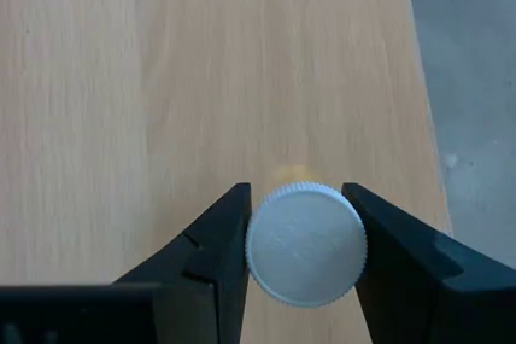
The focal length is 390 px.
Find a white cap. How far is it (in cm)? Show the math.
Pixel: (308, 242)
Endpoints: (306, 182), (306, 305)
Size in pixels = 305 - 182 = 123 px
Real size ≈ 2.6 cm
Distance from the camera = focal length * real size / size in pixels = 390 * 2.6 / 123 = 8.2 cm
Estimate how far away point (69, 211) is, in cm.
15.4
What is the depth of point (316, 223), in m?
0.081
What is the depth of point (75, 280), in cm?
15.1
